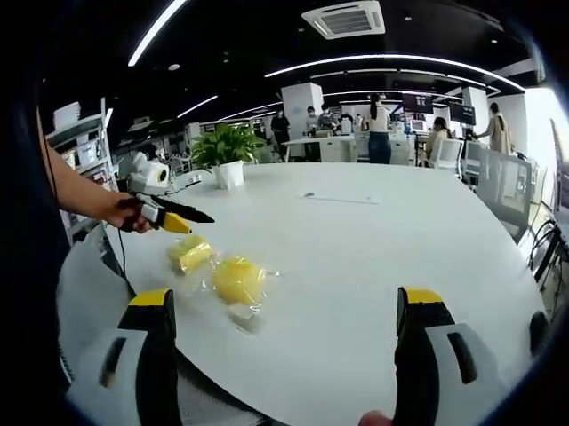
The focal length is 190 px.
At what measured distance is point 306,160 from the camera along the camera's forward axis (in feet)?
13.877

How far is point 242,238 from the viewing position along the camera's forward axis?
452 millimetres

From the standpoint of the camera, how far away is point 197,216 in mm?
339

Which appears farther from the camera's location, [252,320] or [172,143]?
[172,143]

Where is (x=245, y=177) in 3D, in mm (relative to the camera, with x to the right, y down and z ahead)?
(-236, -196, 1081)

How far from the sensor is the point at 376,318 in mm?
201

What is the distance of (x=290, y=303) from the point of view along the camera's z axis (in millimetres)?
255

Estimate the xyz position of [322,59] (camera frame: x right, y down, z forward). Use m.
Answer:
(0.742, -3.064, 2.854)

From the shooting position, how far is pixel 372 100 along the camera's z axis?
2156mm

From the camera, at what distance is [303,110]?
4725 millimetres

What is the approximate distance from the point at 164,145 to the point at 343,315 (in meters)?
6.492

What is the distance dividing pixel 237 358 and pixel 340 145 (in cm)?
320.8

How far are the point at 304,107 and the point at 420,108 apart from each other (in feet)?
10.910

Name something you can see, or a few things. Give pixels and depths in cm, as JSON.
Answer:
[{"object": "white table", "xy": [373, 257], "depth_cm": 31.5}, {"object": "round block", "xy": [238, 279], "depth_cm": 26.9}, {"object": "potted plant", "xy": [222, 149], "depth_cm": 77.1}]

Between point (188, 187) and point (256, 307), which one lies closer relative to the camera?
point (256, 307)

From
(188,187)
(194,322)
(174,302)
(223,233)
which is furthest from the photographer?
(188,187)

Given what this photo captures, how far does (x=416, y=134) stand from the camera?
2330mm

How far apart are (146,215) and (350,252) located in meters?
0.371
